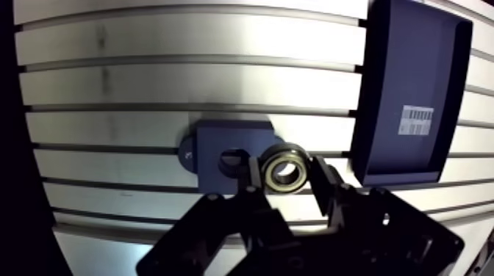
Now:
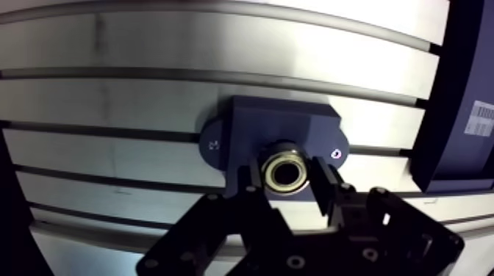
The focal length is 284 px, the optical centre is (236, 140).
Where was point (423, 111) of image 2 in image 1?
[354, 119]
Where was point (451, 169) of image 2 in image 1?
[393, 165]
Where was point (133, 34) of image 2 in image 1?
[129, 80]
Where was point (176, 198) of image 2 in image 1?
[168, 197]
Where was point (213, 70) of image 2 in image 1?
[186, 103]
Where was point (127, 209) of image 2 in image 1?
[130, 208]
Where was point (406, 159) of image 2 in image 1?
[346, 159]
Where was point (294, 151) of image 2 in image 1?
moved
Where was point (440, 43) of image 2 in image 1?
[361, 64]
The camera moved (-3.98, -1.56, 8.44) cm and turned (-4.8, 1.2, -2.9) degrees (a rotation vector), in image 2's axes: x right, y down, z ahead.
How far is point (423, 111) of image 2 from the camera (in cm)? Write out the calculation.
Same point in image 1: (354, 119)
Lens distortion: too large to triangulate
Depth ≈ 20.9 cm
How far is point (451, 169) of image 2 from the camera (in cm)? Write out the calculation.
Same point in image 1: (393, 165)
Lens distortion: too large to triangulate
Depth ≈ 23.4 cm
